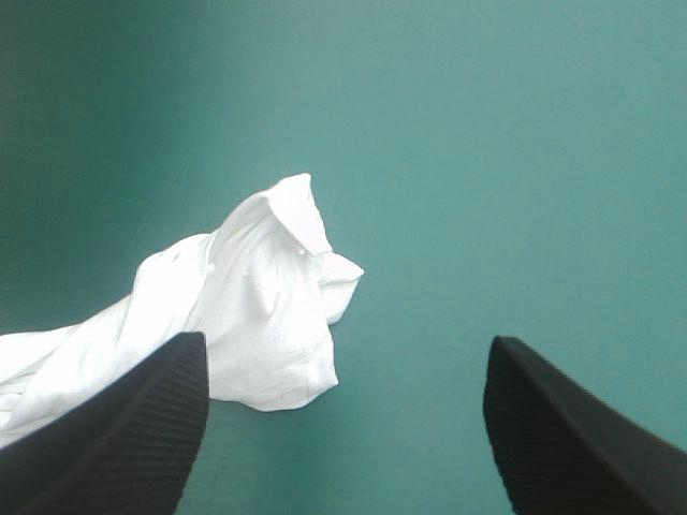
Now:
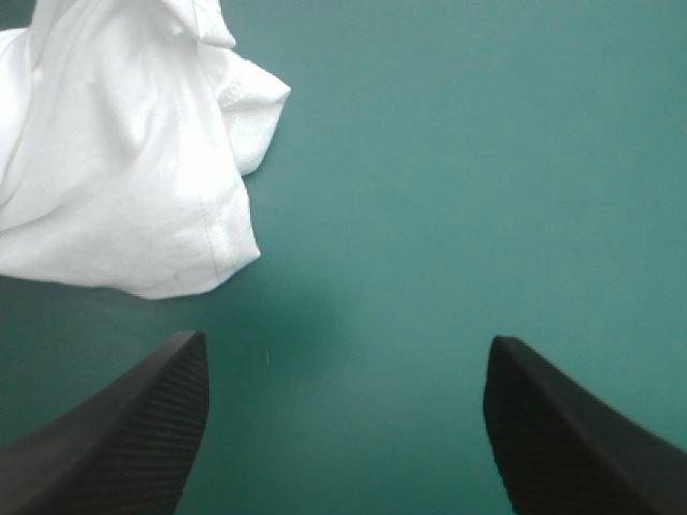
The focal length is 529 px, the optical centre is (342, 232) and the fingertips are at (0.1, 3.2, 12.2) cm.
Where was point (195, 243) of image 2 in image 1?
[297, 374]
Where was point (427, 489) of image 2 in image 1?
out of view
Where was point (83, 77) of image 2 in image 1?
[241, 273]
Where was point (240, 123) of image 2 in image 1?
[330, 293]
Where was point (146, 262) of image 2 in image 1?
[264, 386]
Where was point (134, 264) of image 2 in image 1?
[256, 387]
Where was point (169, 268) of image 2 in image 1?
[277, 390]
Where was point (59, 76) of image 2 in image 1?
[226, 272]
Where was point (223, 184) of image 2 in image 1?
[318, 336]
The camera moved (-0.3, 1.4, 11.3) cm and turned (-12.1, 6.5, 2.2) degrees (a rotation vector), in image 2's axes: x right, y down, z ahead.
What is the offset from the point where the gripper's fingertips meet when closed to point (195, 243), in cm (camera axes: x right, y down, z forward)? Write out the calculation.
Same point in image 1: (297, 374)
Lens distortion: small
With the camera's turn undone = (297, 374) rotated by (12.1, -6.5, -2.2) degrees = (241, 263)
Shift in x = 241 − 195 = 46 px
Pixels from centre = 241 − 342 = -101 px
Depth = (focal length × move right − pixels from centre × move ahead) / shift = (529 × (-0.3) − (-101) × 11.3) / 46 = (-158.7 − (-1141.3)) / 46 = 982.6 / 46 = 21.4 cm
Right of the camera = (x − centre x) × depth / focal length = (195 − 342) × 21.4 / 529 = -5.9 cm
Down from the camera = (y − centre y) × depth / focal length = (243 − 232) × 21.4 / 529 = 0.4 cm
Offset = (right, down, depth) − fingertips = (-5.9, 0.4, 21.4) − (0.1, 3.2, 12.2) = (-6.0, -2.8, 9.2) cm
Between the fingers? no
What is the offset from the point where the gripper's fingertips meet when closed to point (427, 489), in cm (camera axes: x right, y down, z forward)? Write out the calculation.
Same point in image 1: out of view, so can't triangulate
Depth by eye ≈ 25.2 cm
Right of the camera = (x − centre x) × depth / focal length = (427 − 342) × 25.2 / 529 = 4.0 cm
Down from the camera = (y − centre y) × depth / focal length = (489 − 232) × 25.2 / 529 = 12.2 cm
Offset = (right, down, depth) − fingertips = (4.0, 12.2, 25.2) − (0.1, 3.2, 12.2) = (3.9, 9.0, 13.0) cm
Between the fingers? no
